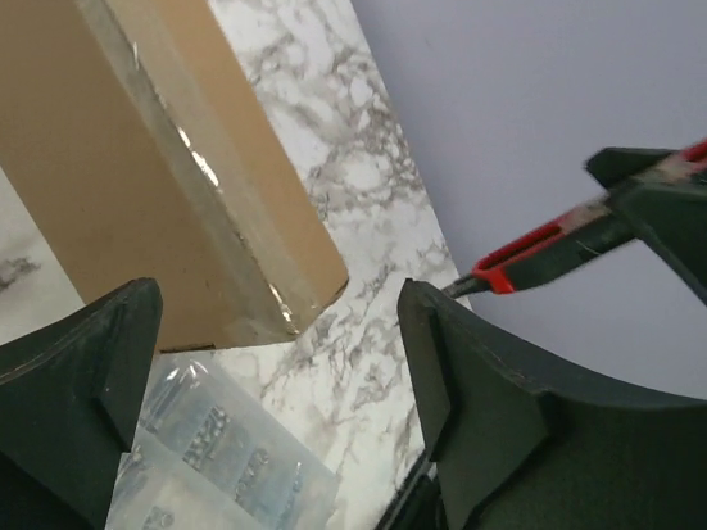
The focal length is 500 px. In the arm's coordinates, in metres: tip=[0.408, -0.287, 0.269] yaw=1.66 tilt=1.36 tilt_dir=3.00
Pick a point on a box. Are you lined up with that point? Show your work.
Box: at (80, 132)
Going straight down, the gripper lands at: (2, 365)
Offset right in the image ≈ -0.019 m (as if seen from straight overhead; perspective puts the point's pixel right of the landing spot)
Offset up in the image ≈ 0.106 m
Image right, in the arm's axes = (cos(yaw), sin(yaw)) = (cos(1.66), sin(1.66)) = (-0.089, 0.996)
Image up, in the arm's axes = (-sin(yaw), cos(yaw)) = (-0.996, -0.089)
Move = offset right · image right + offset up · image up = -0.019 · (-0.089, 0.996) + 0.106 · (-0.996, -0.089) = (-0.104, -0.028) m
Target = tip + move = (0.408, -0.287) + (-0.104, -0.028) = (0.304, -0.315) m
Distance to move = √((-0.104)² + (-0.028)²) = 0.108 m
Lined up (within 0.02 m)? 0.108 ≥ 0.02, so no
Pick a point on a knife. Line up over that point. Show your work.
Knife: at (529, 250)
Going straight down, the gripper lands at: (2, 365)
Offset right in the image ≈ 0.125 m
Offset up in the image ≈ 0.036 m
Image right, in the arm's axes = (cos(yaw), sin(yaw)) = (cos(1.66), sin(1.66)) = (-0.089, 0.996)
Image up, in the arm's axes = (-sin(yaw), cos(yaw)) = (-0.996, -0.089)
Move = offset right · image right + offset up · image up = 0.125 · (-0.089, 0.996) + 0.036 · (-0.996, -0.089) = (-0.047, 0.121) m
Target = tip + move = (0.408, -0.287) + (-0.047, 0.121) = (0.361, -0.166) m
Distance to move = √((-0.047)² + 0.121²) = 0.130 m
Lined up to begin with (within 0.02 m)? 0.130 ≥ 0.02, so no
